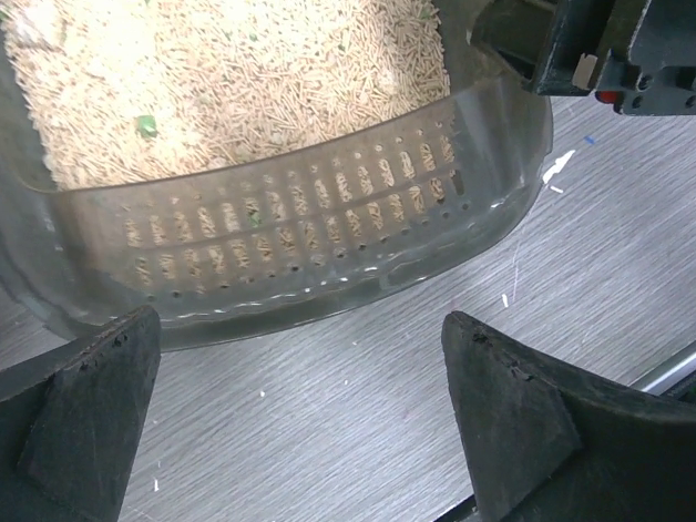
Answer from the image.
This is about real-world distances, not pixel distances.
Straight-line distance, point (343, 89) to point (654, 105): 0.152 m.
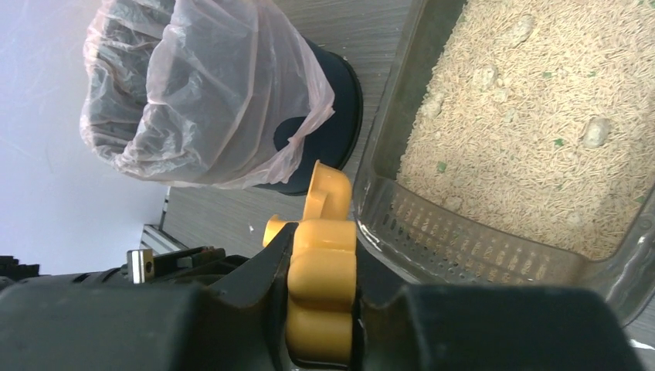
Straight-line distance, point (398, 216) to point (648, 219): 0.182 m.
